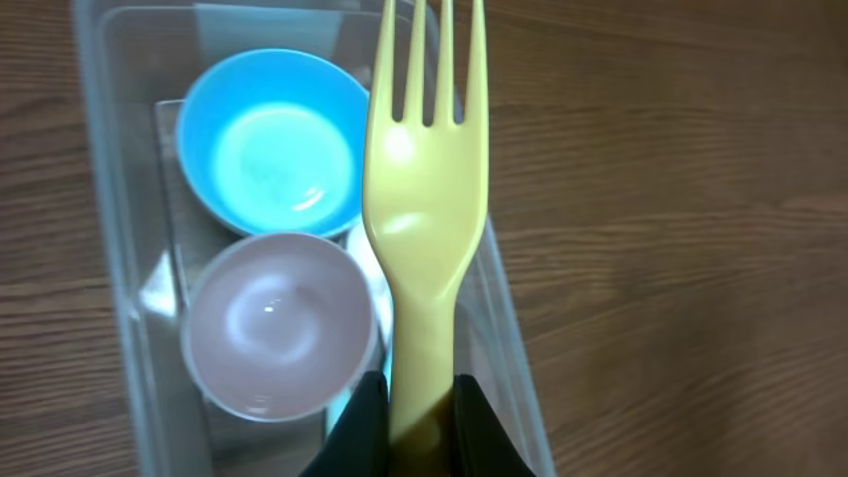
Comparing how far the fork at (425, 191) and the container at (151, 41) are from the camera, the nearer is the fork.
